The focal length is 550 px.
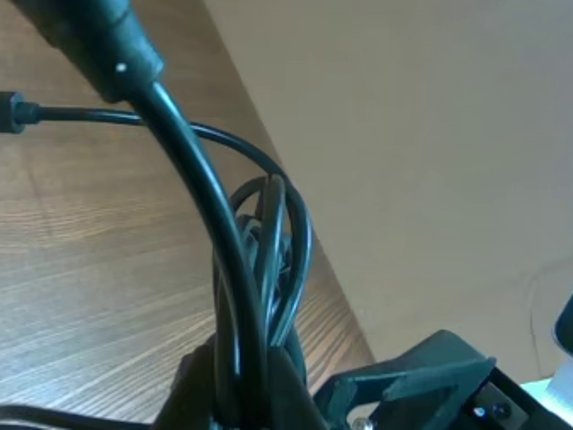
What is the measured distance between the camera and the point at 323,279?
0.86m

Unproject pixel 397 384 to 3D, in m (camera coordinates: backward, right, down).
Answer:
(-0.167, 0.032, 0.049)

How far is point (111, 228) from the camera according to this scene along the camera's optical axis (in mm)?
539

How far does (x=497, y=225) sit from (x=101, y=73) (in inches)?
30.84

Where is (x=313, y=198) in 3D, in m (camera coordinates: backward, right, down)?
(-0.892, 0.042, -0.028)

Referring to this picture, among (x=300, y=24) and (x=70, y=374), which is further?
(x=300, y=24)

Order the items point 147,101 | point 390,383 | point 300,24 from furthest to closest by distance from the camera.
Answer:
1. point 300,24
2. point 390,383
3. point 147,101

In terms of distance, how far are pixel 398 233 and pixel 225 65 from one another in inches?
15.15

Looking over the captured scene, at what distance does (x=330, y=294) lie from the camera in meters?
0.85

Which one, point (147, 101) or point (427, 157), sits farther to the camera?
point (427, 157)

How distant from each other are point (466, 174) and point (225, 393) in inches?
29.86

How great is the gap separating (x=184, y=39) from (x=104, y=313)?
48.0cm

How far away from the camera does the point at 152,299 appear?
0.55m

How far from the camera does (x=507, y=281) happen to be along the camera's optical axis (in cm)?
78.7

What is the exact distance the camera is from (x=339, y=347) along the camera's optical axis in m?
0.81

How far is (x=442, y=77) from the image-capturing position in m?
0.78

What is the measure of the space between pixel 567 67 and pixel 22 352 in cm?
70.0

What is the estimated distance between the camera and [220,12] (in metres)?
0.92

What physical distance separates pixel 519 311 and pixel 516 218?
0.424 feet

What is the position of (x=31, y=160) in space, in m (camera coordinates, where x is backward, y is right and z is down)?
(-0.489, -0.236, -0.050)

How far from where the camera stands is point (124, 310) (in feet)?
1.68

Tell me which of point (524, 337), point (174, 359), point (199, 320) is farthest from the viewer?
point (524, 337)
